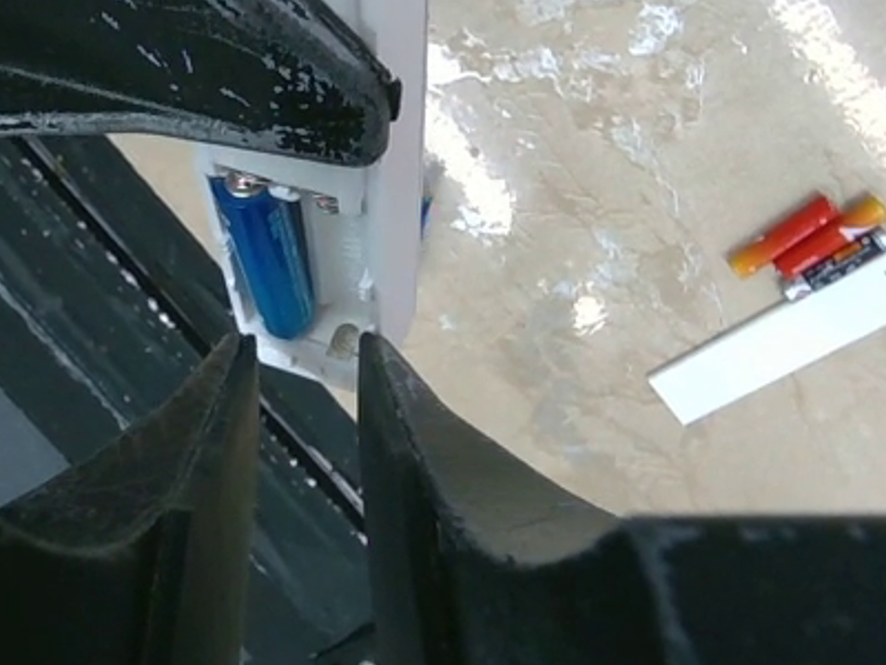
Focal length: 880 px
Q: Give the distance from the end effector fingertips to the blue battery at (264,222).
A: 3.0 centimeters
